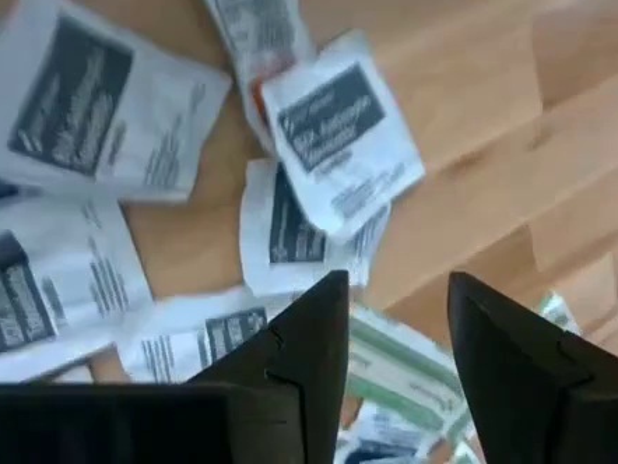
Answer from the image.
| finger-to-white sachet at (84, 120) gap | 0.09 m |
